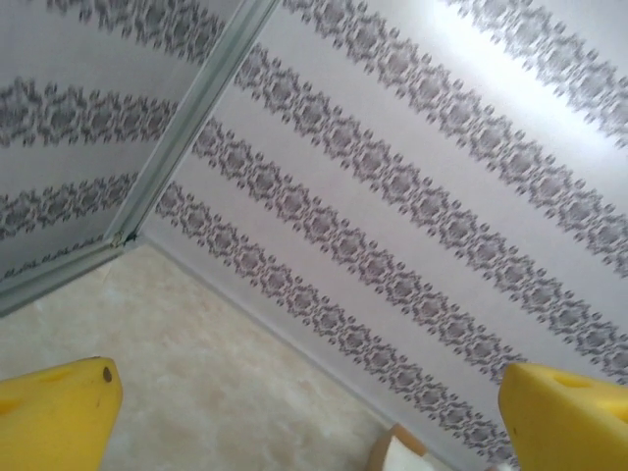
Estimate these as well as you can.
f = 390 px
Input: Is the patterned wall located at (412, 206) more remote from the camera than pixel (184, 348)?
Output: yes
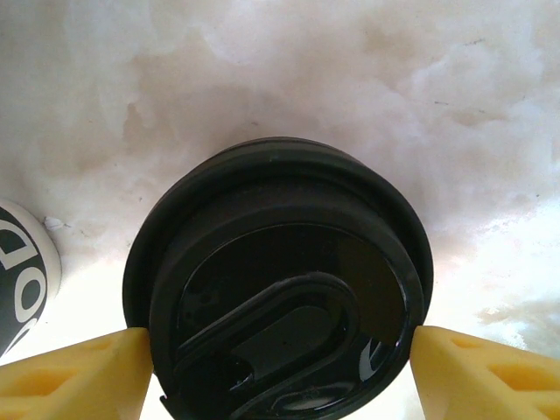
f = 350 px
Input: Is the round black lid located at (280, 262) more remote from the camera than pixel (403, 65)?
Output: no
